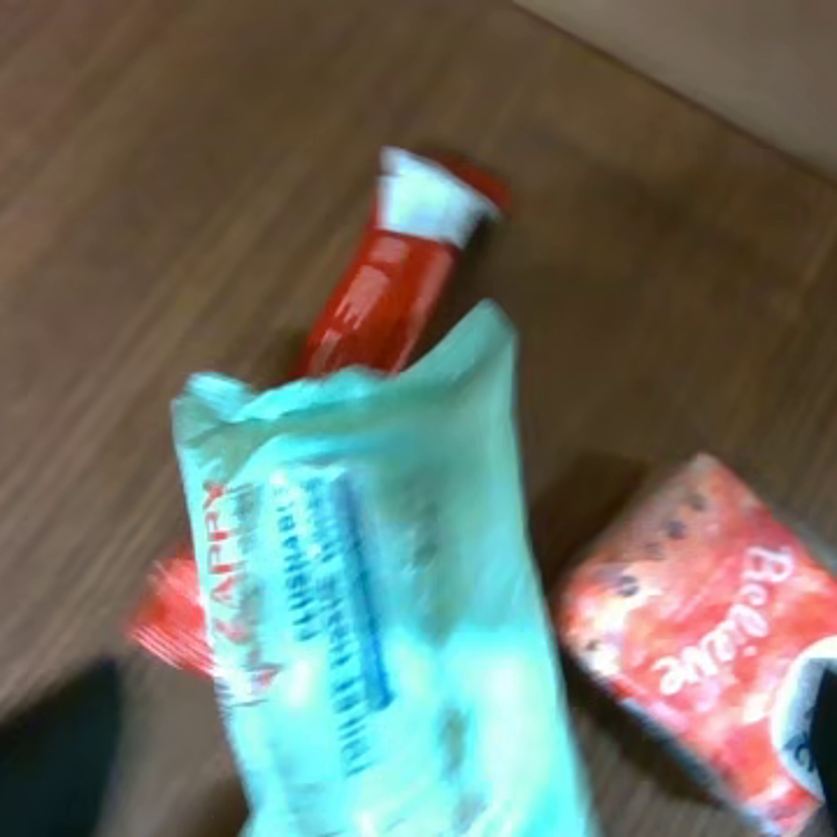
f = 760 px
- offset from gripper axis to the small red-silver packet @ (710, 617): 50 millimetres to the right; 30 millimetres down
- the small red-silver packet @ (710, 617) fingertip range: 78 millimetres
